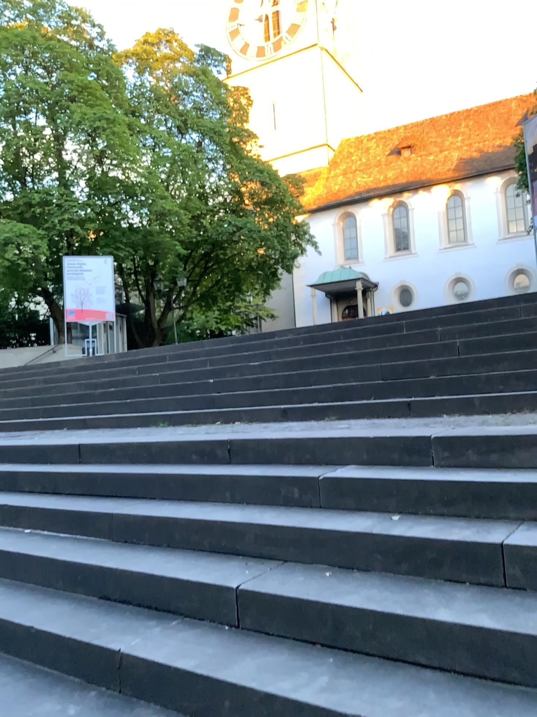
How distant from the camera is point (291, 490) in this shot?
2.85 metres

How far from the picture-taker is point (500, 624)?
164 cm

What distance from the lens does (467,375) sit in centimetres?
459

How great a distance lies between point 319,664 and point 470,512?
2.80ft

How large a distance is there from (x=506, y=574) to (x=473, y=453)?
818 millimetres

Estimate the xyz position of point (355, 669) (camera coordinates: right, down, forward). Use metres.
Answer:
(0.26, 0.93, 1.74)

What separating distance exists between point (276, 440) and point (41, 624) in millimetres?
1500

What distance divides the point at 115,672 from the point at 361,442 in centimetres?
157

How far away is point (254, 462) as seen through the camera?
3.31 meters

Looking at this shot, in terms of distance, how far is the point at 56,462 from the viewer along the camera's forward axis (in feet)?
13.7

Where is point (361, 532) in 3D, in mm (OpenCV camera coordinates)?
(359, 695, 2295)

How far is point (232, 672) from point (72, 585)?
120 cm

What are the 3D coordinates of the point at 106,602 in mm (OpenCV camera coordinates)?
(-678, 1057, 2518)

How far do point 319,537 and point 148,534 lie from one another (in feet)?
3.10

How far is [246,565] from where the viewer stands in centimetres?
242

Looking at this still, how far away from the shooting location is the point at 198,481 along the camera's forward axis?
10.7 feet

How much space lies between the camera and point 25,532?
3.21m

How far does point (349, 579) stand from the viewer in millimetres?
2133
